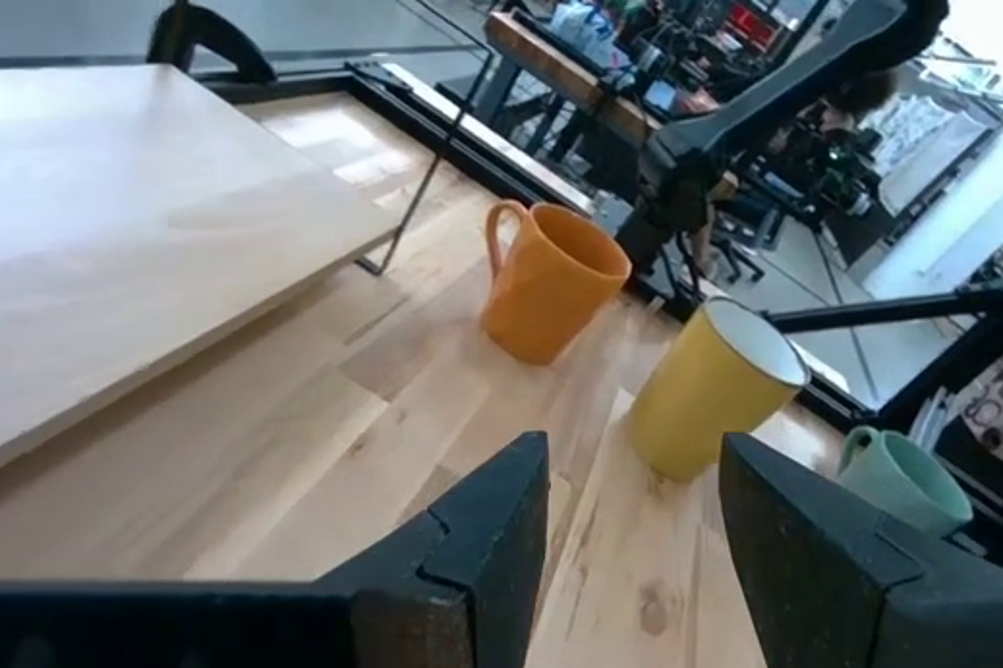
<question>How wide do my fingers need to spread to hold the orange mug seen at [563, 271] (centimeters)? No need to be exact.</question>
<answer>12 cm</answer>
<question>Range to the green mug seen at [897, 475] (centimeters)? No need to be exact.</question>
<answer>47 cm</answer>
